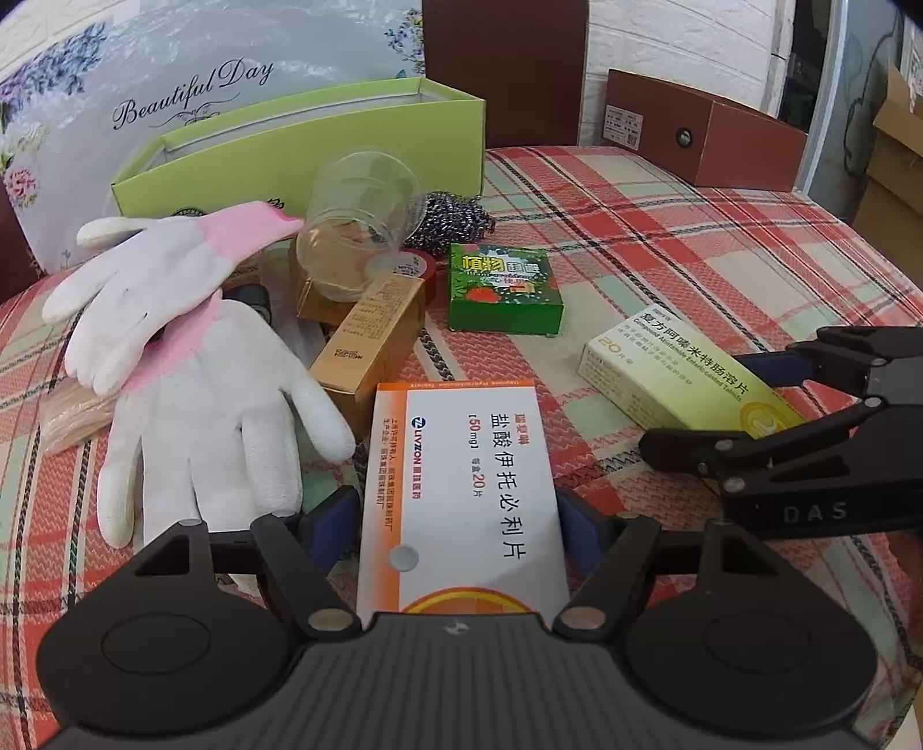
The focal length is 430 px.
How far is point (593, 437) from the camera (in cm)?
18.4
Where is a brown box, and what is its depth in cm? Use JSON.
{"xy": [704, 136], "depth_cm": 35.2}
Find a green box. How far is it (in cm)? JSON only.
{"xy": [505, 292], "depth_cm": 22.2}
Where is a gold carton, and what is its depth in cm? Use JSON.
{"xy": [370, 347], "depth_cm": 17.7}
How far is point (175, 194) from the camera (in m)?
0.228
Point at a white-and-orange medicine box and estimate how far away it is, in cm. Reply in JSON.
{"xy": [462, 491], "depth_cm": 13.8}
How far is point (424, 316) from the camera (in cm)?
22.7
